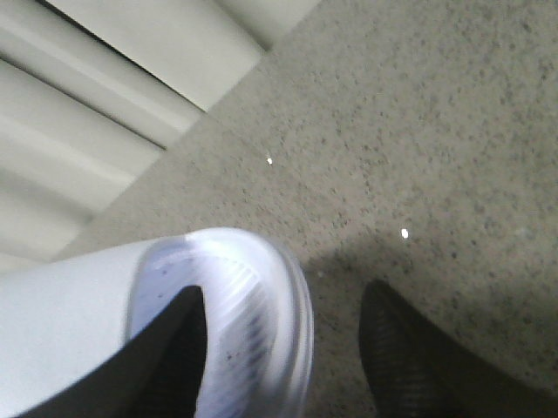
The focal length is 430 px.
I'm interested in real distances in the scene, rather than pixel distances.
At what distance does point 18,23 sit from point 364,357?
425mm

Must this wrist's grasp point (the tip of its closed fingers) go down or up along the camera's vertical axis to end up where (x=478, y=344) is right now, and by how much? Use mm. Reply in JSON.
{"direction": "down", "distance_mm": 28}

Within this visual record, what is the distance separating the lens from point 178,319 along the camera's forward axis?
0.09 meters

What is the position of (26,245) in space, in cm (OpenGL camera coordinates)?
(-36.5, -6.5, -61.4)

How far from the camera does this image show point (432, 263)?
0.21m

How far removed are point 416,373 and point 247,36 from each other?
1.358 ft

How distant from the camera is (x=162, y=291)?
0.15 metres

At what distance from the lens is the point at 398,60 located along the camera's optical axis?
292 millimetres

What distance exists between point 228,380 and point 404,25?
267 millimetres

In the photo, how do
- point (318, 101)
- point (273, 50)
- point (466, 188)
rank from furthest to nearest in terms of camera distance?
point (273, 50) → point (318, 101) → point (466, 188)

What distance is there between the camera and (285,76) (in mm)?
393

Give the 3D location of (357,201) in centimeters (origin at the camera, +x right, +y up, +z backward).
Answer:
(4.6, -0.1, -26.1)

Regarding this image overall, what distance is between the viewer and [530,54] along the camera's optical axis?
221 mm

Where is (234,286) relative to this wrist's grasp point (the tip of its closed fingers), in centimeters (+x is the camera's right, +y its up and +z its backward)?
(-1.8, 0.0, -3.9)

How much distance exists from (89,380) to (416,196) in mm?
193

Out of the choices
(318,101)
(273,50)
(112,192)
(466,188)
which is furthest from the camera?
(112,192)

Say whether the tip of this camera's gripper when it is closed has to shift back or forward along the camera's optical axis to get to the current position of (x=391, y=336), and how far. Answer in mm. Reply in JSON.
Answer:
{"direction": "back", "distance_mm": 26}

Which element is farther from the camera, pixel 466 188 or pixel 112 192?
pixel 112 192

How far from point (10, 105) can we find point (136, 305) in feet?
1.35

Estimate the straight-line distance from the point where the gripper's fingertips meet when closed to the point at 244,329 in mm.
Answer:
33

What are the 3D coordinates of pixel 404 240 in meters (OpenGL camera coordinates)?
(0.064, -0.021, -0.224)

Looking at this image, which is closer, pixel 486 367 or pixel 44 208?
pixel 486 367

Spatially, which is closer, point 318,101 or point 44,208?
point 318,101

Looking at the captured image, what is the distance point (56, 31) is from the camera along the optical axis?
397 millimetres

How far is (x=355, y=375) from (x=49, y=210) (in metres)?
0.52

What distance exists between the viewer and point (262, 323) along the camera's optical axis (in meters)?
0.14

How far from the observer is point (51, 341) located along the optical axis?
5.40 inches
